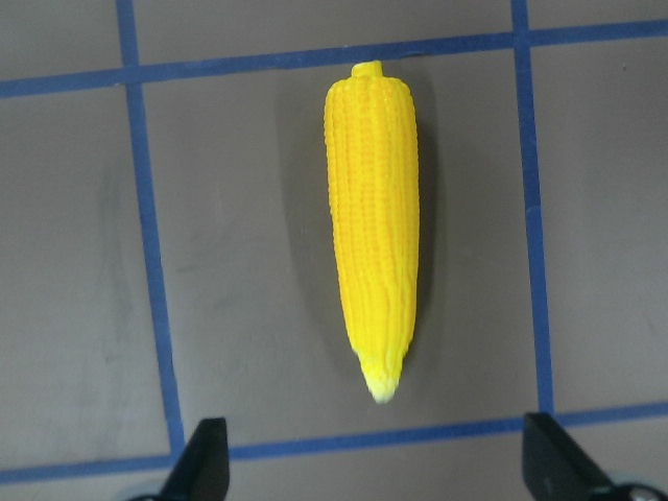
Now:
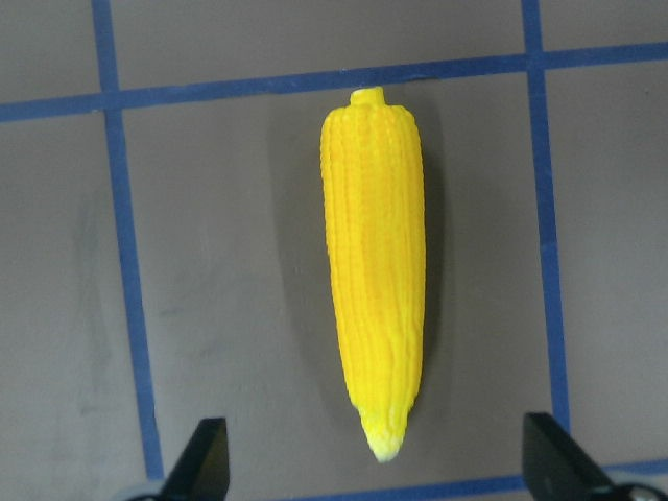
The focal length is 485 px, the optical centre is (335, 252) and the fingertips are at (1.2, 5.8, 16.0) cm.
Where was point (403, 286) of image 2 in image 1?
[399, 240]
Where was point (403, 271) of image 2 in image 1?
[399, 227]
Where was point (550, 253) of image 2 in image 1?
[534, 216]
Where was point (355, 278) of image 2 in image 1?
[355, 232]
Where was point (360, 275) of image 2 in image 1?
[360, 230]
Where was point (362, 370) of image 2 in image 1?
[362, 316]
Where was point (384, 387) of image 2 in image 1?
[381, 332]
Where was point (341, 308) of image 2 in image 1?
[343, 261]
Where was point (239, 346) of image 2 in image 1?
[249, 299]
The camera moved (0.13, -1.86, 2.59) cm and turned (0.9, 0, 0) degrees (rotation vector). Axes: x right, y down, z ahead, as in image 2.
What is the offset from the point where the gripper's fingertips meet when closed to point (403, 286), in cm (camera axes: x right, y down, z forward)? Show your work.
Same point in image 1: (399, 240)
Lens distortion: small
Corrected for the turn = (399, 240) rotated by (-0.9, 0, 0) degrees = (399, 248)
Shift in y = 248 − 286 = -38 px
Pixels from centre = 248 − 252 = -4 px
Depth = (focal length × move down − pixels from centre × move ahead) ÷ shift = (485 × (-1.86) − (-4) × 2.59) ÷ (-38) = (-902.1 − (-10.36)) ÷ (-38) = -891.74 ÷ (-38) = 23.5 cm
Right of the camera = (x − centre x) × depth ÷ focal length = (403 − 335) × 23.5 ÷ 485 = 3.3 cm
Down from the camera = (y − centre y) × depth ÷ focal length = (286 − 252) × 23.5 ÷ 485 = 1.6 cm
From the fingertips = (right, down, depth) − fingertips = (3.3, 1.6, 23.5) − (1.2, 5.8, 16.0) = (2.1, -4.2, 7.5) cm
Would closing now pinch that exact spot? no
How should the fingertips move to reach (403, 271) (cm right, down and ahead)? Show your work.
Same point in image 1: (399, 227)
Lens distortion: small
Corrected for the turn = (399, 227) rotated by (-0.9, 0, 0) degrees = (399, 235)
Shift in y = 235 − 271 = -36 px
Pixels from centre = 235 − 252 = -17 px
Depth = (focal length × move down − pixels from centre × move ahead) ÷ shift = (485 × (-1.86) − (-17) × 2.59) ÷ (-36) = (-902.1 − (-44.03)) ÷ (-36) = -858.07 ÷ (-36) = 23.8 cm
Right of the camera = (x − centre x) × depth ÷ focal length = (403 − 335) × 23.8 ÷ 485 = 3.3 cm
Down from the camera = (y − centre y) × depth ÷ focal length = (271 − 252) × 23.8 ÷ 485 = 0.9 cm
From the fingertips = (right, down, depth) − fingertips = (3.3, 0.9, 23.8) − (1.2, 5.8, 16.0) = (2.1, -4.9, 7.8) cm
Would closing now pinch that exact spot? no
